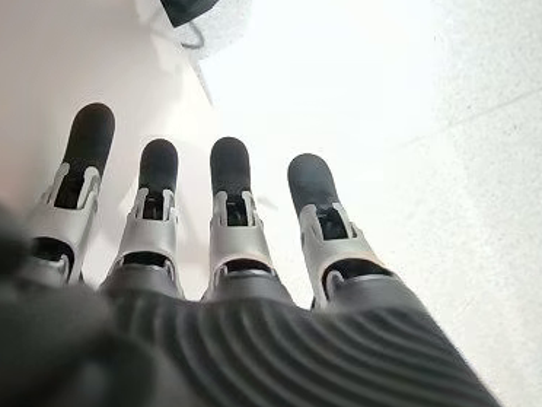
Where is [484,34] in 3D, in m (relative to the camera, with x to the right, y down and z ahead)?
(0.230, -0.192, 0.562)

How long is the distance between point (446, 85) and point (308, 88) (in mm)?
150

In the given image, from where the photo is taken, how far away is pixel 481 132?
1.977ft

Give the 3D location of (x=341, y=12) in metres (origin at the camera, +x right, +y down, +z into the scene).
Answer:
(0.083, -0.225, 0.548)

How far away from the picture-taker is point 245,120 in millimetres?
590

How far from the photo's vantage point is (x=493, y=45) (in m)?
0.57

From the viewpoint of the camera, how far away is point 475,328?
2.263 ft

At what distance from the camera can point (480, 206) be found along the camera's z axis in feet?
2.08

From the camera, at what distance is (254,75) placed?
1.878 feet

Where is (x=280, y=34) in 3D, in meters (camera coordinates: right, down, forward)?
(0.014, -0.208, 0.557)

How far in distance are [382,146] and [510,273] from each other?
215 millimetres

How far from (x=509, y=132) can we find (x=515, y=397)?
1.128ft

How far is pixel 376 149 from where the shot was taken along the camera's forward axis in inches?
23.93

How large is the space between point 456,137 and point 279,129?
200mm

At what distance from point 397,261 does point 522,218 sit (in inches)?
5.75

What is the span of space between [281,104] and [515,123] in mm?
255

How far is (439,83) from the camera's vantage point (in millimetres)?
581

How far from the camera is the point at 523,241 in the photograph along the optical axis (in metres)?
0.65
